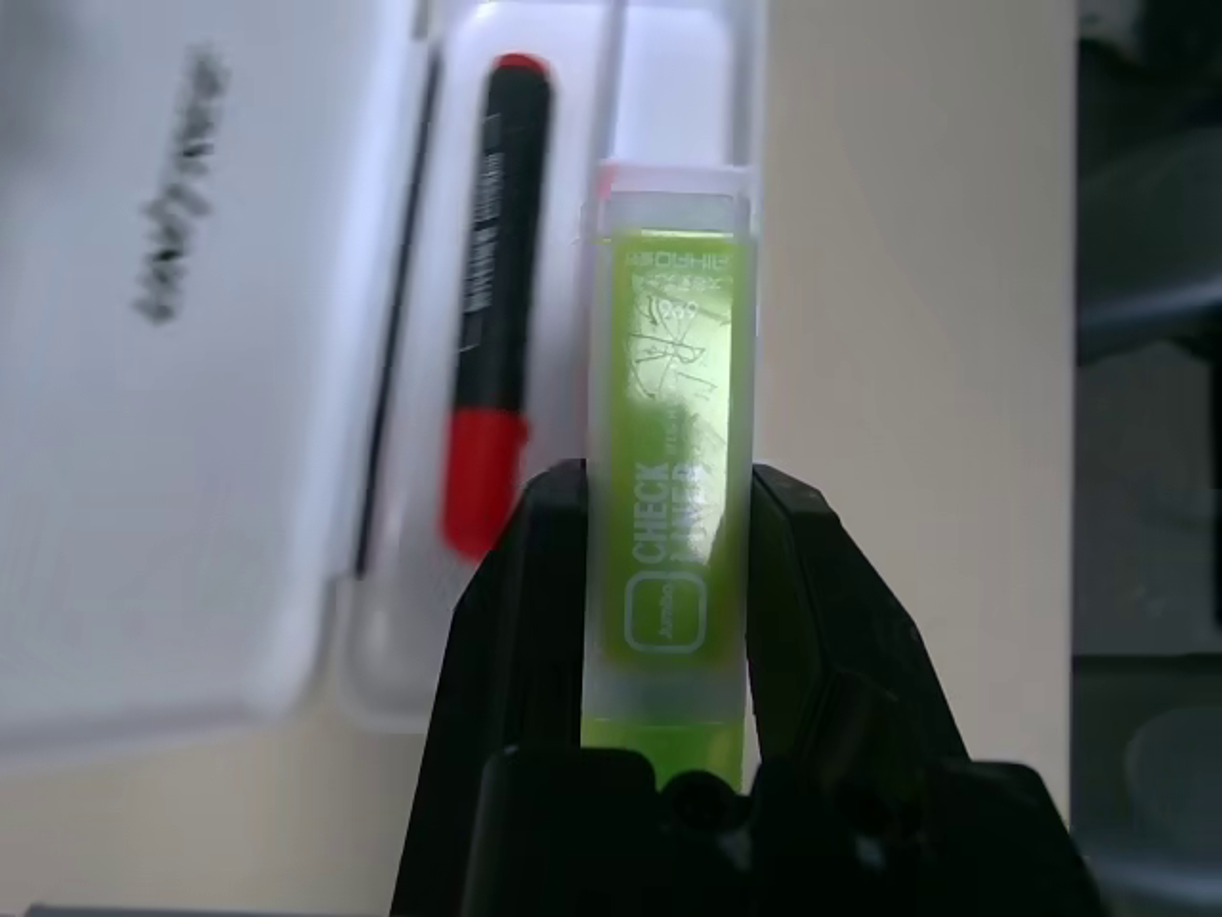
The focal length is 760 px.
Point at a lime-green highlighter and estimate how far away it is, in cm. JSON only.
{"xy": [663, 688], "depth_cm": 10.3}
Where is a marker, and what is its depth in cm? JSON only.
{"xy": [489, 430], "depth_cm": 17.0}
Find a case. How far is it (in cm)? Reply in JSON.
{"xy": [235, 180], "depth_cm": 15.0}
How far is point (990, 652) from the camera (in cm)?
16.7
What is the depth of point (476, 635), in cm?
8.1
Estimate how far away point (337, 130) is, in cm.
17.5
